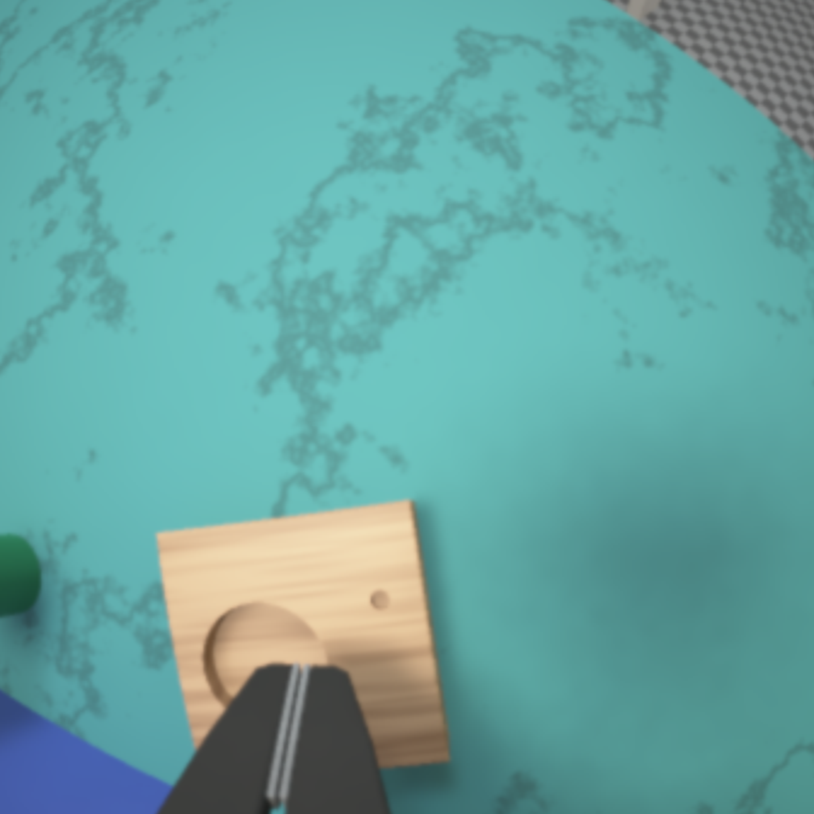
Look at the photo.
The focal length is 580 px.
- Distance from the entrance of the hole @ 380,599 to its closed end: 0.3 cm
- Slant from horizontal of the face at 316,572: 0 deg
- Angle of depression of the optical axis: 79 deg
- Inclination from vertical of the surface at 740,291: 90 deg
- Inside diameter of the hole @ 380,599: 0.4 cm
